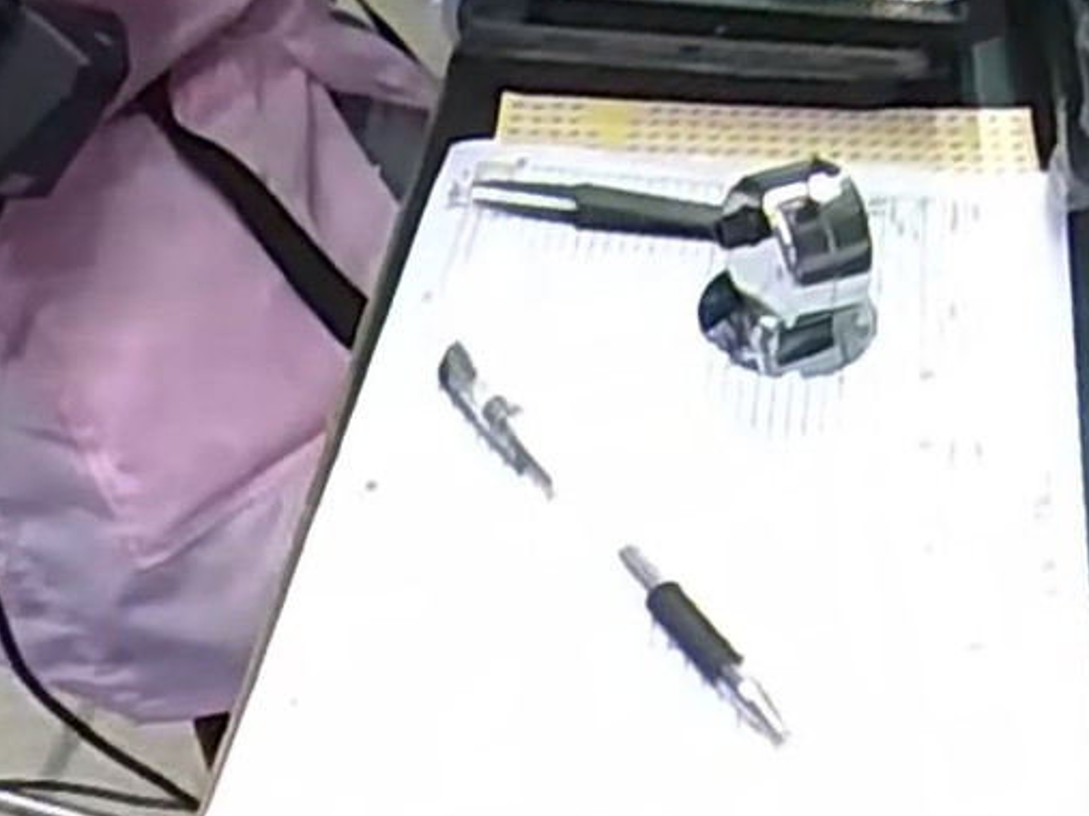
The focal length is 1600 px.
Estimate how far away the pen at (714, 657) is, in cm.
41.0
